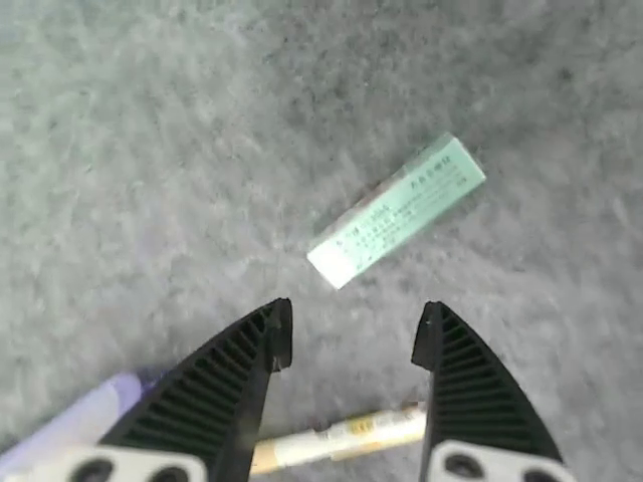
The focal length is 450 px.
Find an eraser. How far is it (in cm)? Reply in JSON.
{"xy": [397, 211], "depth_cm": 14.3}
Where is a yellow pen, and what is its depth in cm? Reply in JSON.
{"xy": [337, 438], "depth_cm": 17.5}
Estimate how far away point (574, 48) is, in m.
0.14
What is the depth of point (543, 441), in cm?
8.2
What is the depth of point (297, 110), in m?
0.15
